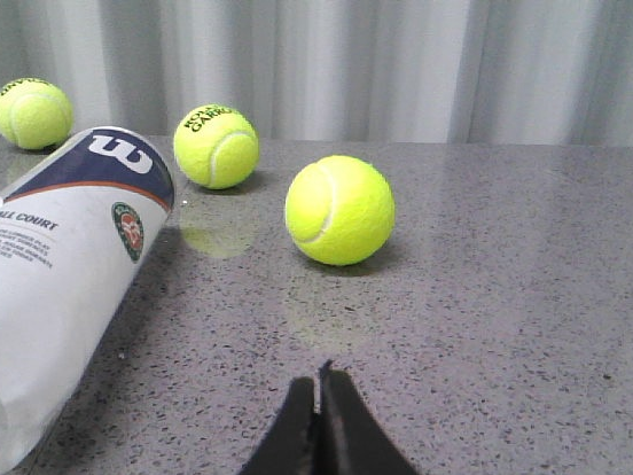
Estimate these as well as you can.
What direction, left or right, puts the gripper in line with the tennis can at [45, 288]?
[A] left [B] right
A
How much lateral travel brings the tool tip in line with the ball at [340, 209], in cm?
1.2 centimetres to the right
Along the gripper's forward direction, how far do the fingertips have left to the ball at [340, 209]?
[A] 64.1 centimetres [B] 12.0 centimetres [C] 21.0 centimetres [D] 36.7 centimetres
C
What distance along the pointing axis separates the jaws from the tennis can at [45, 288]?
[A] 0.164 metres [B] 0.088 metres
B
